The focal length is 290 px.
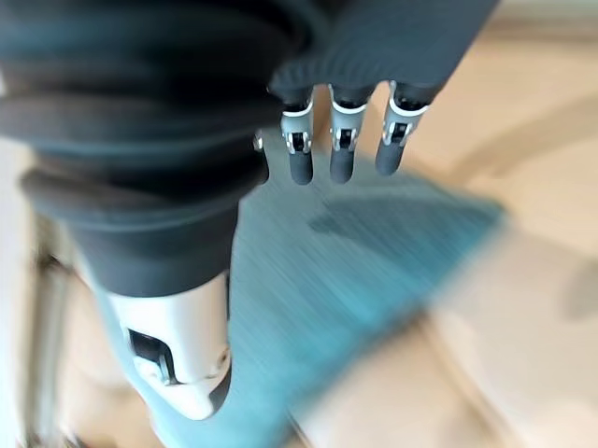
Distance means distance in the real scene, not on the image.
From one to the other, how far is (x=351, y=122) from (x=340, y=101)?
0.020 m

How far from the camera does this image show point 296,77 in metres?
0.064

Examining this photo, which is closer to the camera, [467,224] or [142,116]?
[142,116]

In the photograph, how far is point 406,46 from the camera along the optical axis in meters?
0.056

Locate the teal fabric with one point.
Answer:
[364,253]

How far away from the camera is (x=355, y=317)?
222 mm

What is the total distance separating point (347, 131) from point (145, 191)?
0.465 feet

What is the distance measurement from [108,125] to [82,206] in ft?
0.046

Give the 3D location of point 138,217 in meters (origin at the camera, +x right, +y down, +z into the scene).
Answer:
(-0.023, -0.003, 0.047)

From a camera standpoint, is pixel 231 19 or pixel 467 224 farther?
pixel 467 224

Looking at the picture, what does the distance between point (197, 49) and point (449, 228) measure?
20.9 cm

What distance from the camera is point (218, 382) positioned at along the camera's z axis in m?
0.078

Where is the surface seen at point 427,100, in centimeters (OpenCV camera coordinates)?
(5.9, -5.7, 12.4)

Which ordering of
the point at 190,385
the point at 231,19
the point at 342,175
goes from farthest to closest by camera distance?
the point at 342,175 > the point at 190,385 > the point at 231,19

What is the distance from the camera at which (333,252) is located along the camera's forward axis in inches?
8.97

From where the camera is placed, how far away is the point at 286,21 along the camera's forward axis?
0.046 meters

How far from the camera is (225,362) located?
3.06 inches

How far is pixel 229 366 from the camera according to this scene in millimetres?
81
